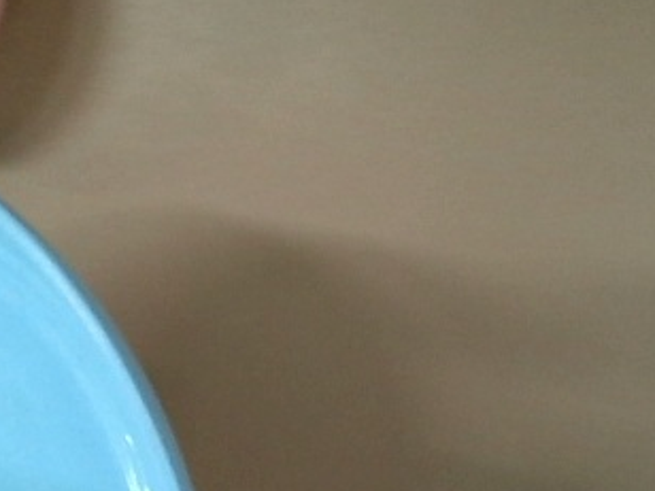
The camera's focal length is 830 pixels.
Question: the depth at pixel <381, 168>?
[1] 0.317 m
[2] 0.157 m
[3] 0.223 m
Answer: 1

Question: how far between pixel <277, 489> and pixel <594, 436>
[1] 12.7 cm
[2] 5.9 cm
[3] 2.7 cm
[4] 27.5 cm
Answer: 1

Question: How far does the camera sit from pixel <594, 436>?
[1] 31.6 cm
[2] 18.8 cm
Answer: 1

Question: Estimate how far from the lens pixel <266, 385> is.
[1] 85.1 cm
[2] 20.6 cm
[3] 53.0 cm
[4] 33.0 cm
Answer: 4

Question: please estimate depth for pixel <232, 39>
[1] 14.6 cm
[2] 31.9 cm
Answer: 2

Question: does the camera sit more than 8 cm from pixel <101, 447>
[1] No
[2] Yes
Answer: 2

